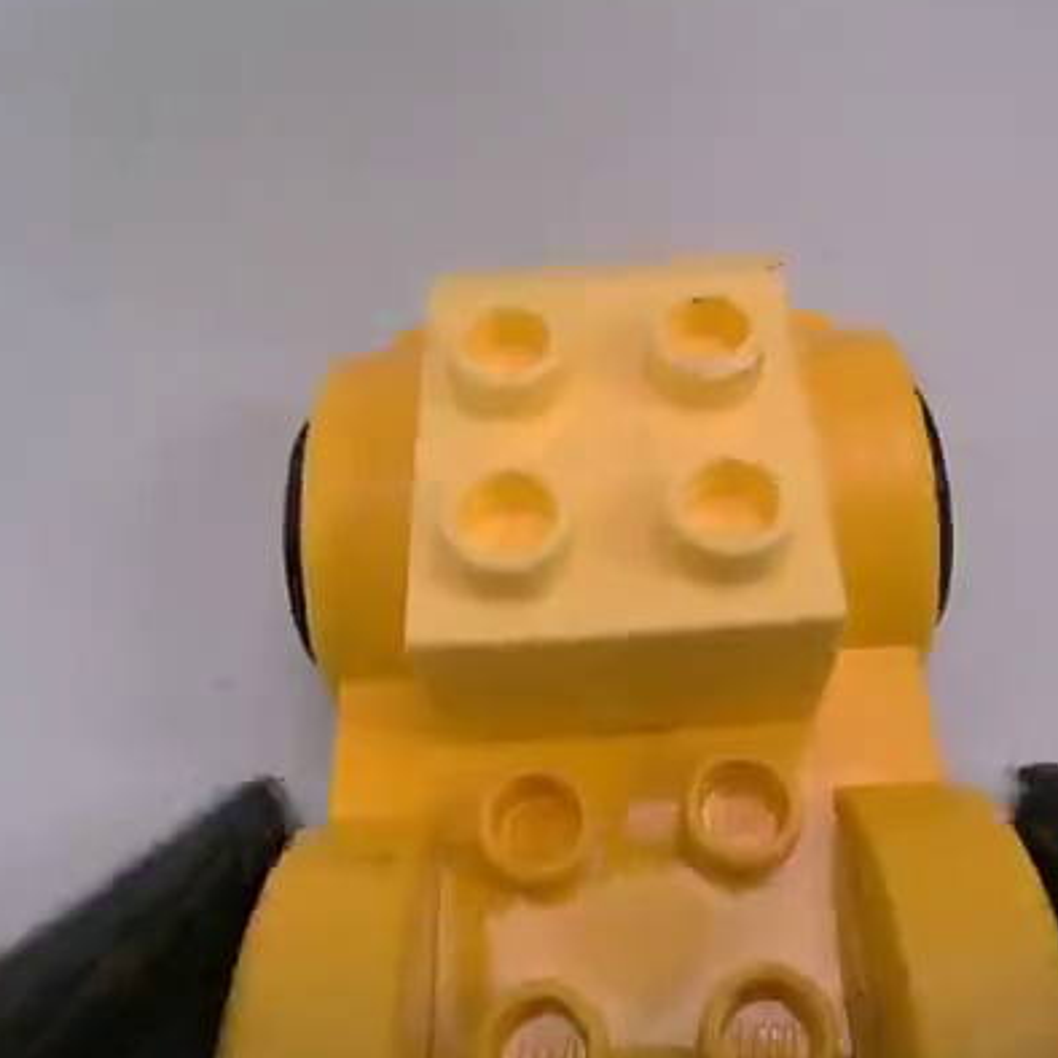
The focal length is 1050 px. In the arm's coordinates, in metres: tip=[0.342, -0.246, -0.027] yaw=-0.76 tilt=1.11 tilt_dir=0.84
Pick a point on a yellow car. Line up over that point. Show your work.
Yellow car: pixel (645, 935)
Spot straight below the gripper: (656, 828)
Offset right in the image ≈ 0.000 m
Offset up in the image ≈ -0.011 m
Image right, in the arm's axes = (cos(yaw), sin(yaw)) = (cos(-0.76), sin(-0.76)) = (0.725, -0.689)
Image up, in the arm's axes = (-sin(yaw), cos(yaw)) = (0.689, 0.725)
Move = offset right * image right + offset up * image up = 0.000 * (0.725, -0.689) + (-0.011) * (0.689, 0.725) = (-0.008, -0.008) m
Goal = tip + move = (0.342, -0.246) + (-0.008, -0.008) = (0.334, -0.254) m
Length of the move = sqrt((-0.008)^2 + (-0.008)^2) = 0.011 m
Lined up before the move (within 0.02 m)? 0.011 < 0.02, so yes
